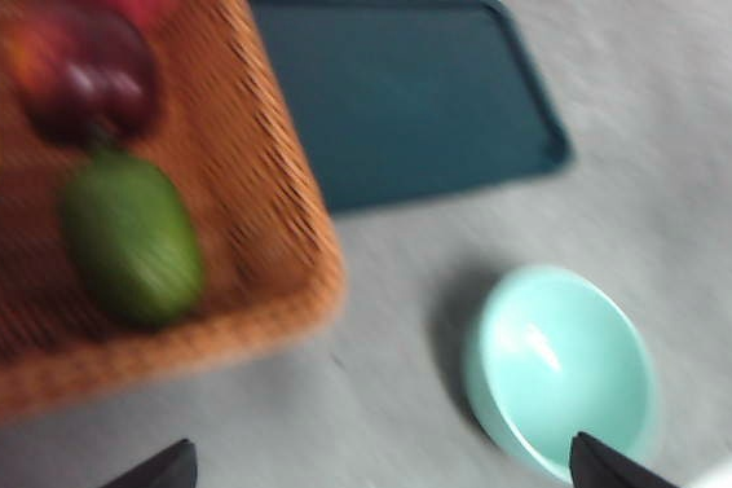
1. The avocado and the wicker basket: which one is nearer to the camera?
The avocado is the nearer one.
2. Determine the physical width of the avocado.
It's about 5.1 centimeters across.
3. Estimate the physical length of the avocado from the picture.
I'd put the avocado at 7.8 centimeters.
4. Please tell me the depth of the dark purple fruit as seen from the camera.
26.1 centimeters.
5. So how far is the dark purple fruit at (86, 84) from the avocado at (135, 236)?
7.6 centimeters
